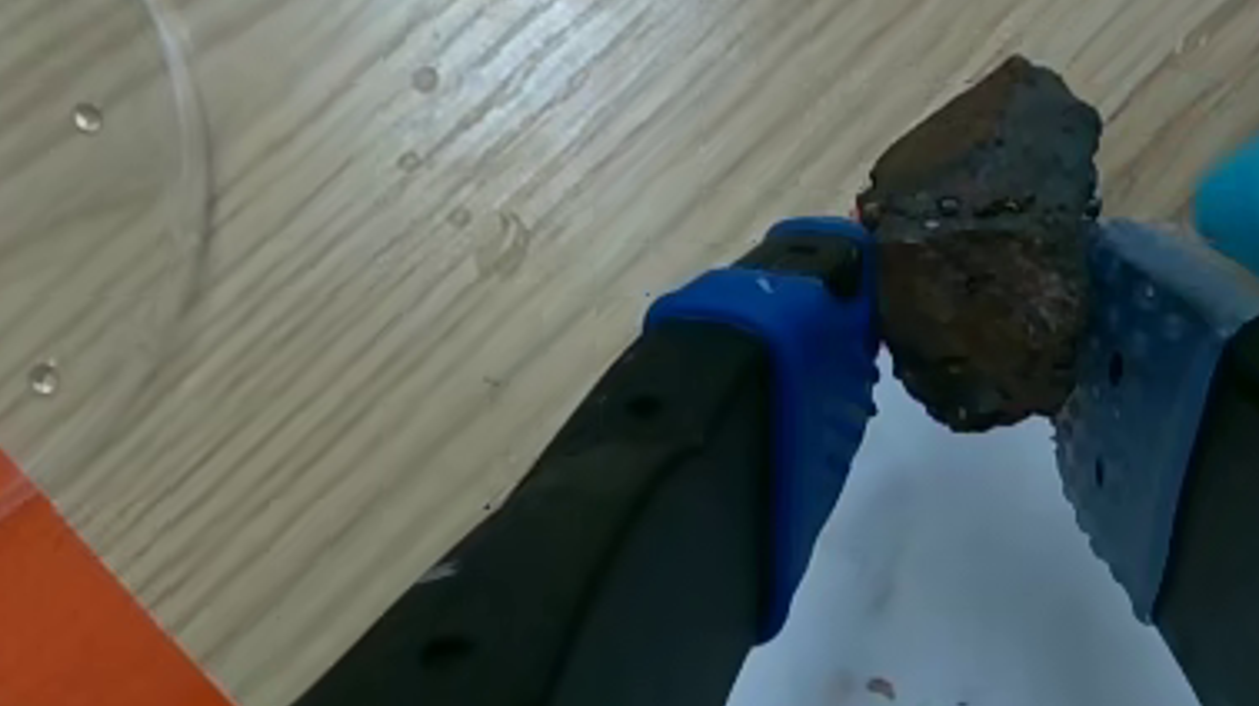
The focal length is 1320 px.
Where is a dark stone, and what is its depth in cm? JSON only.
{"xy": [984, 201], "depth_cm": 11.4}
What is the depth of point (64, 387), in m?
0.158
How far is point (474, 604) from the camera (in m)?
0.079
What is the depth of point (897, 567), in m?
0.162
